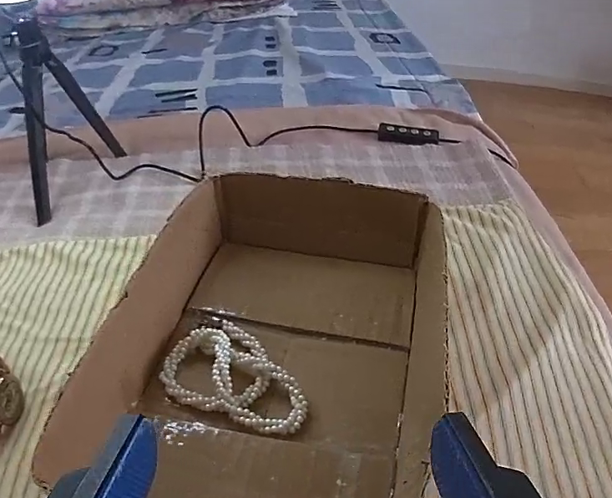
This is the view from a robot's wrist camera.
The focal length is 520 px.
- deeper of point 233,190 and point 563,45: Point 563,45
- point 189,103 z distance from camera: 0.694m
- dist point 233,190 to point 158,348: 0.131m
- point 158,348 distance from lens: 0.307m
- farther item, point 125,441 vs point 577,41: Point 577,41
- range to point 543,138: 1.349m
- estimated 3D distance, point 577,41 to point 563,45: 0.061m
